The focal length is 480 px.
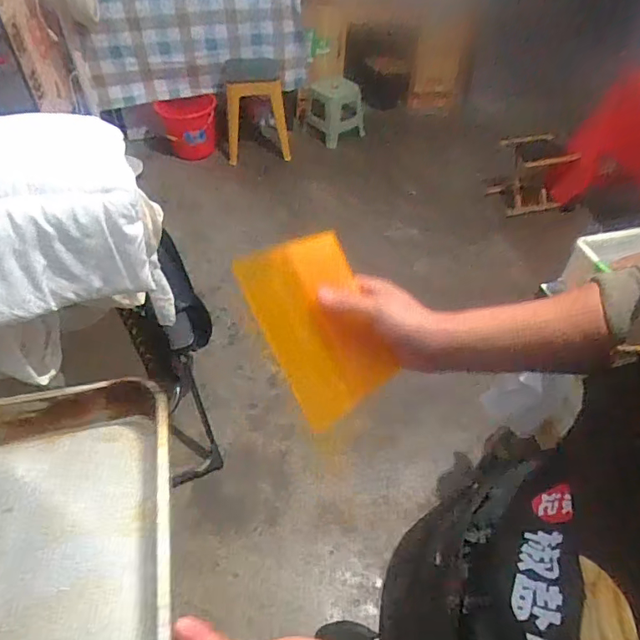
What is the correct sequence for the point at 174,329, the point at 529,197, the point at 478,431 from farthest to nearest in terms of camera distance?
the point at 529,197 → the point at 478,431 → the point at 174,329

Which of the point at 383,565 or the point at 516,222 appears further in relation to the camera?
the point at 516,222

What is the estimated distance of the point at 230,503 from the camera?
5.117 feet

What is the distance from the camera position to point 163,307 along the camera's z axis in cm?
120.4

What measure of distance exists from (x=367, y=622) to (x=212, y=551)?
1.574 feet

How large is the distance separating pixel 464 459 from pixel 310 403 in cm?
132.8

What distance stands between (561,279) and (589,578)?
0.85 meters

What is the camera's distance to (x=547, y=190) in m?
2.58

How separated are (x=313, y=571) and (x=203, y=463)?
0.50 meters

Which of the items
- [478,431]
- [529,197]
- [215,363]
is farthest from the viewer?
[529,197]

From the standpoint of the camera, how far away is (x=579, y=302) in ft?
1.58

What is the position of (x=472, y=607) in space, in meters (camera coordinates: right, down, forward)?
(0.135, 0.255, 0.429)

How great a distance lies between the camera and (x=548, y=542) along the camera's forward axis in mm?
384

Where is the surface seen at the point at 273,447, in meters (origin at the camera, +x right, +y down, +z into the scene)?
(-0.167, 0.458, 1.740)

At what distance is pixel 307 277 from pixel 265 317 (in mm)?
60

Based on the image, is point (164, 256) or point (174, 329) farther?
point (164, 256)

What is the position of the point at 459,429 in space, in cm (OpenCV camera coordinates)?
(48.1, 37.4, 166.3)

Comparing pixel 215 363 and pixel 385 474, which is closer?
pixel 385 474

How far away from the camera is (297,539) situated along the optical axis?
1516mm

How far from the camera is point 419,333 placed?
498mm

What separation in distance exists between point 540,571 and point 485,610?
0.08 meters

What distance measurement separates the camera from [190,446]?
1703 millimetres

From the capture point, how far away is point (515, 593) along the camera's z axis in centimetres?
36.7
